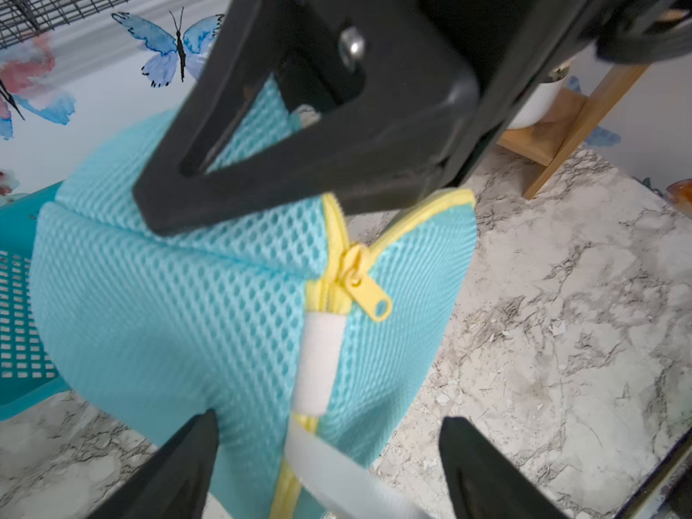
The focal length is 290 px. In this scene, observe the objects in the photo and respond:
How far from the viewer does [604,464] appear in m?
0.34

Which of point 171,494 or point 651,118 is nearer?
point 171,494

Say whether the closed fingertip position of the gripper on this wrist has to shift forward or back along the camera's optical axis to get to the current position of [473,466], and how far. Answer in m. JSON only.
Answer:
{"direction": "back", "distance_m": 0.020}

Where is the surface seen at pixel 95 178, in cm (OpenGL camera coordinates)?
(-8.7, 2.6, -9.5)

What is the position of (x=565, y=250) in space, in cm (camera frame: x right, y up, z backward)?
(32.1, 1.3, -45.1)

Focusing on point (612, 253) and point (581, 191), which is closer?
point (612, 253)

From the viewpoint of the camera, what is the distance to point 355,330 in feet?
0.29

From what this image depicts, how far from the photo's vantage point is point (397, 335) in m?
0.10

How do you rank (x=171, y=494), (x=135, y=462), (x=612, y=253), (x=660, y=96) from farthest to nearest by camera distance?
(x=660, y=96) → (x=612, y=253) → (x=135, y=462) → (x=171, y=494)

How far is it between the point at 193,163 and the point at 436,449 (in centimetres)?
37.7

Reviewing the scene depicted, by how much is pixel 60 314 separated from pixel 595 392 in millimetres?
504

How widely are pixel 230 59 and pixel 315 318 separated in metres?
0.07

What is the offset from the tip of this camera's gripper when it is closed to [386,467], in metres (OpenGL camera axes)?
(0.051, -0.169, -0.236)

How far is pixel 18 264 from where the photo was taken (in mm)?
352

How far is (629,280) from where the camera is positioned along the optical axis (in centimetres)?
43.1

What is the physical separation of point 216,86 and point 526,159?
0.58 metres

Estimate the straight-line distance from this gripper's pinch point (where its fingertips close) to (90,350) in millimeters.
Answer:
92

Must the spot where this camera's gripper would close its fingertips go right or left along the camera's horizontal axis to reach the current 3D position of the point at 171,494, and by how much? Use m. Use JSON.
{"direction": "left", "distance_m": 0.038}

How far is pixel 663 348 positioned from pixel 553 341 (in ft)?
0.43

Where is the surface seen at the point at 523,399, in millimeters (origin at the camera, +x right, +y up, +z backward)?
(214, -159, -365)

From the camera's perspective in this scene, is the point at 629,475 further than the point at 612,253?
No

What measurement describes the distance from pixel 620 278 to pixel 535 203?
146 mm

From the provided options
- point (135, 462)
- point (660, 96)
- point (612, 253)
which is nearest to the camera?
point (135, 462)

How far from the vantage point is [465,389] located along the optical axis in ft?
1.21

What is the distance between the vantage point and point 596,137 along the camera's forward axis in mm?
563

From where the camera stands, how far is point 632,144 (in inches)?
21.14

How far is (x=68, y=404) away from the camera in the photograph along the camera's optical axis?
349 millimetres
